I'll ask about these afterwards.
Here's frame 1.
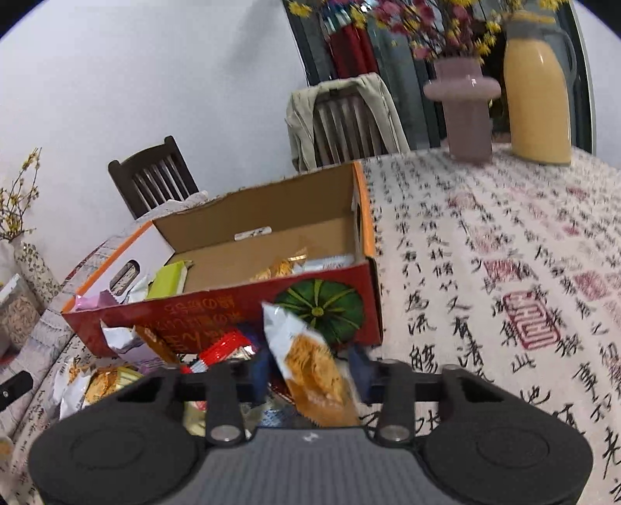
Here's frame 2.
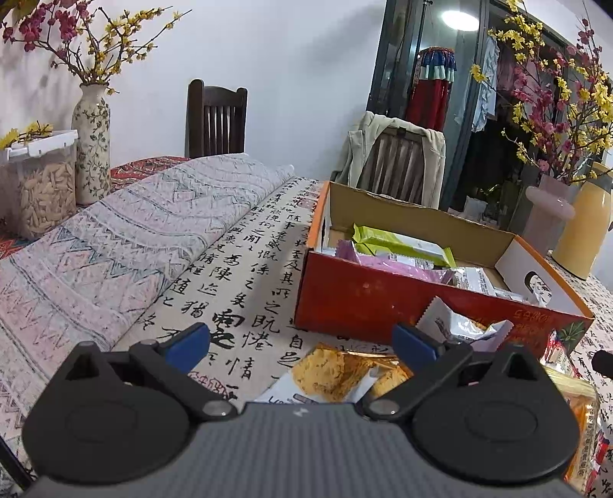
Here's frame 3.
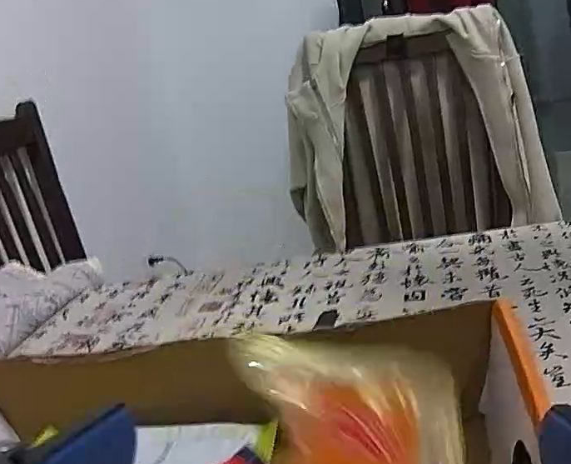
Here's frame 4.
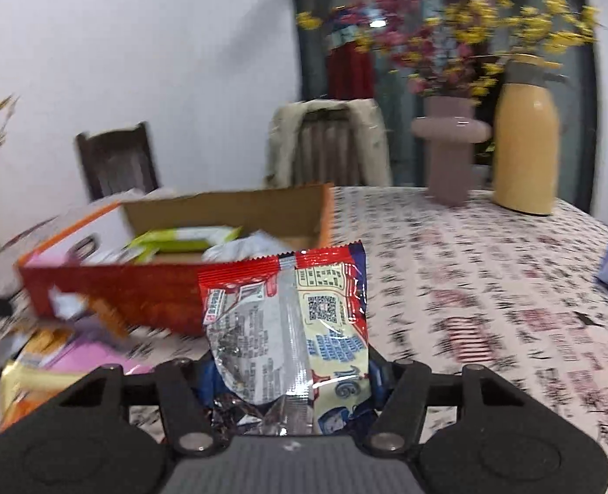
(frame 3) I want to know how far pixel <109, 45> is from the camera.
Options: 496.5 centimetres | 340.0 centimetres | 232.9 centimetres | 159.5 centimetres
159.5 centimetres
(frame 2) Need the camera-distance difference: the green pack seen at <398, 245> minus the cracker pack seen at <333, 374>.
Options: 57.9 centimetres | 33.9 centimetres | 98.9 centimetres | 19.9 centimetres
19.9 centimetres
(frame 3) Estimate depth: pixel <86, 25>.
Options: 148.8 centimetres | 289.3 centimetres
148.8 centimetres
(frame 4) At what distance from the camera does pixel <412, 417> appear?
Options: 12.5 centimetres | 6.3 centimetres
6.3 centimetres
